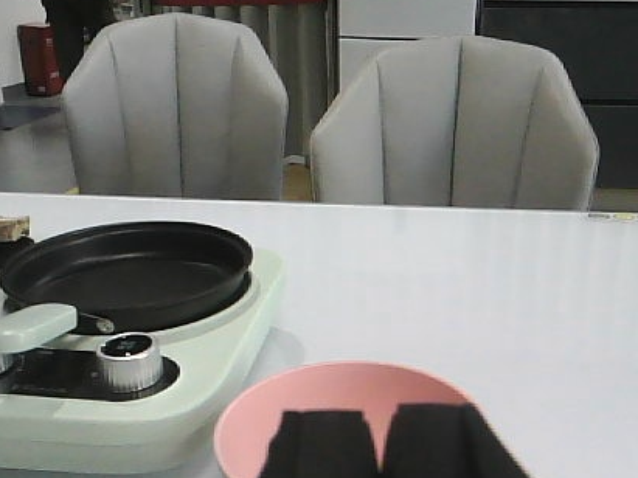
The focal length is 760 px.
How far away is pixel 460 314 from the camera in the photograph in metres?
0.628

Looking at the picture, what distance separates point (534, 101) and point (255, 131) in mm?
699

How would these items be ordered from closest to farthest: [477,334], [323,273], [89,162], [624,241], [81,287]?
[81,287] < [477,334] < [323,273] < [624,241] < [89,162]

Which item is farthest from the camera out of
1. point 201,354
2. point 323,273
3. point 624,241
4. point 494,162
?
point 494,162

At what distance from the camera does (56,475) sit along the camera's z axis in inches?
17.14

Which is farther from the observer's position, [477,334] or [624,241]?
[624,241]

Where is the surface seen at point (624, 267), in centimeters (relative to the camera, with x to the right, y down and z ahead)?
(29.3, 2.7, 71.9)

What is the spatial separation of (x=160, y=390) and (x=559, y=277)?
429mm

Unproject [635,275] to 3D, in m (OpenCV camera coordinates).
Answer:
(0.296, 0.034, 0.702)

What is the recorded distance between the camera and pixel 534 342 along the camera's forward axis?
0.578 metres

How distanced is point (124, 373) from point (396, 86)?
1.030m

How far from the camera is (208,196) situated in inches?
73.09

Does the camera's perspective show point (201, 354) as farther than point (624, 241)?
No

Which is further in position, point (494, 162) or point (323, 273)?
point (494, 162)

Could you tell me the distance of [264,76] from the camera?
1742 millimetres

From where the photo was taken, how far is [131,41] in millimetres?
1782

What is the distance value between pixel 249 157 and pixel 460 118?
598 millimetres

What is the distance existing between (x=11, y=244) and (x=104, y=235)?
83mm

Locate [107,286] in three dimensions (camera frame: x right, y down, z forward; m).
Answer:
(-0.148, 0.033, 0.548)

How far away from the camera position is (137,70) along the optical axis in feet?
5.852

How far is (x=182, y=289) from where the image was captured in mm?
541

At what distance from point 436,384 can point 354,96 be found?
96.9cm

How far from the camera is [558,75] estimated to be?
49.93 inches
